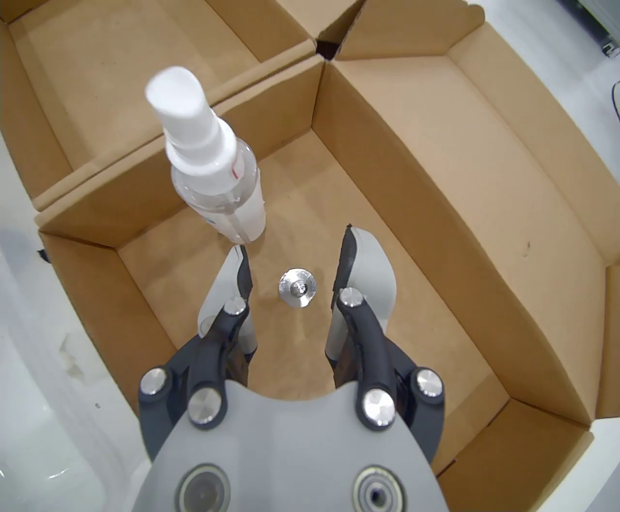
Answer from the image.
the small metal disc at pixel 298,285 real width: 3.2 cm
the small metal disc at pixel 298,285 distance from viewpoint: 19.7 cm
